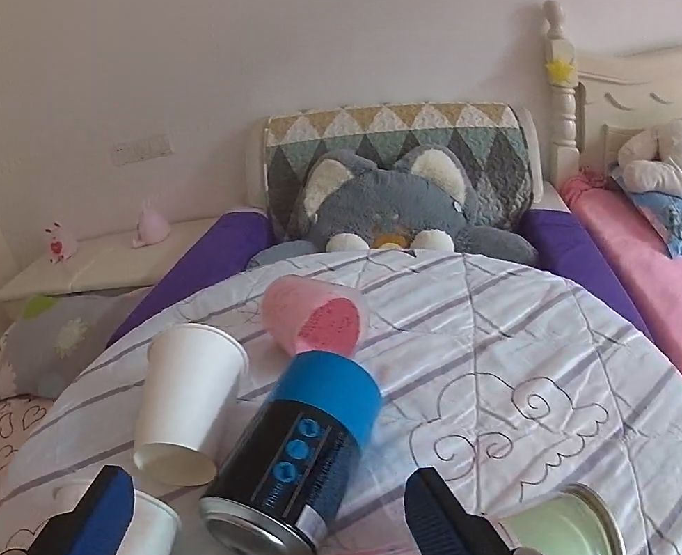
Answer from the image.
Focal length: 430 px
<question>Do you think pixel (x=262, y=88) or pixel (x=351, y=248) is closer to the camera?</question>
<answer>Pixel (x=351, y=248)</answer>
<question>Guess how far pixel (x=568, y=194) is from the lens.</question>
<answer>101.1 centimetres</answer>
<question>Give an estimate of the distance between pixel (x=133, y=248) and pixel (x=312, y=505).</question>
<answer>131.2 centimetres</answer>
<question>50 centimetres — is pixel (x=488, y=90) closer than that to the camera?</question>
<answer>No</answer>
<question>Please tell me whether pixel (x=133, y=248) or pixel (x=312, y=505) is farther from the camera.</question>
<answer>Pixel (x=133, y=248)</answer>
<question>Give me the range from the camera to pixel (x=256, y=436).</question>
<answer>19.3 centimetres</answer>
